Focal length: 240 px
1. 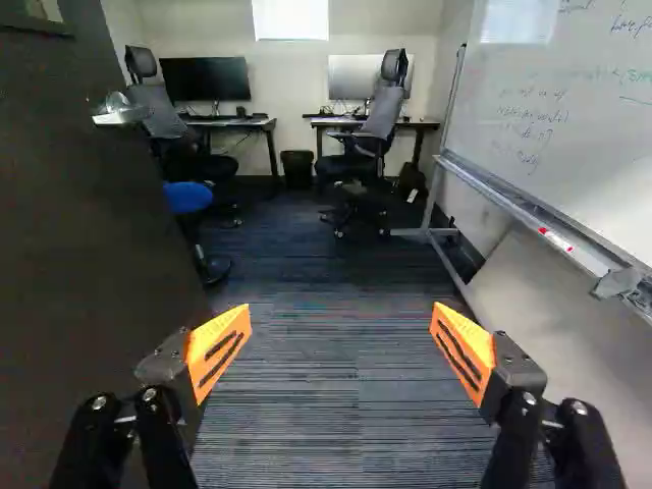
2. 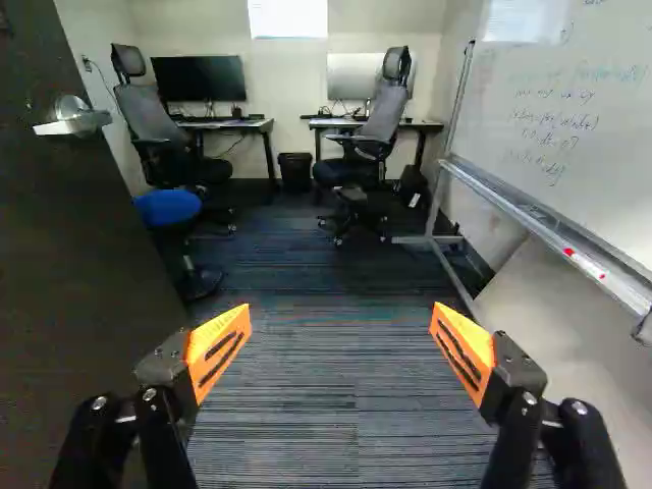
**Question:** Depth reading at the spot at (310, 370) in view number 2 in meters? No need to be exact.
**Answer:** 1.1 metres

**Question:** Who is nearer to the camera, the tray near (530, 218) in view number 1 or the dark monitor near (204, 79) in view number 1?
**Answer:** The tray

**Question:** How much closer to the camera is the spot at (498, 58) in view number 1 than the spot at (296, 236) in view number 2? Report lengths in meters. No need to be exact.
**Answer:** 1.0 metres

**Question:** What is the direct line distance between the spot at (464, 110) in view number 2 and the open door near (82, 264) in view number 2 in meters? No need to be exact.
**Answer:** 1.7 metres

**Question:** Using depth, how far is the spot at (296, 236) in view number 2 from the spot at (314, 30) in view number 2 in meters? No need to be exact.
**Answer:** 2.0 metres

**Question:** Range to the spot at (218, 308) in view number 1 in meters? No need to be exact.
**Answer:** 1.4 metres

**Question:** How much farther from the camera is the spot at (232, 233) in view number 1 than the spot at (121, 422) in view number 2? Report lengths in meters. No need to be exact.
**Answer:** 2.0 metres

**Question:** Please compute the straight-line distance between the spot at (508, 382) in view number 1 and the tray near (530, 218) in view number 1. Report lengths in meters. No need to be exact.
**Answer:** 0.9 metres

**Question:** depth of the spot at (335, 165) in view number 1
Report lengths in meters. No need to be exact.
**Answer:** 1.9 metres

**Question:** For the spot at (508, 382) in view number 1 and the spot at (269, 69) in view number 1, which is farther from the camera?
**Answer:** The spot at (269, 69) in view number 1

